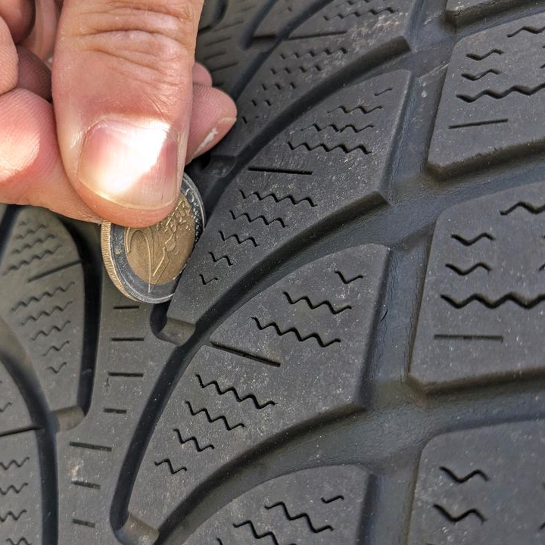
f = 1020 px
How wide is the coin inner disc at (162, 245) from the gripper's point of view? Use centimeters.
About 1.7 cm.
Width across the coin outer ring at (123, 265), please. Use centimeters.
About 2.4 cm.
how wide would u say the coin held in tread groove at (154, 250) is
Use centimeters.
About 2.4 cm.
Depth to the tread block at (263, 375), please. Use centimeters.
About 17.7 cm.
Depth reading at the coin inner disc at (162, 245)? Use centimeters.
About 19.8 cm.
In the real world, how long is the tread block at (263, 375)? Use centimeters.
About 6.3 cm.
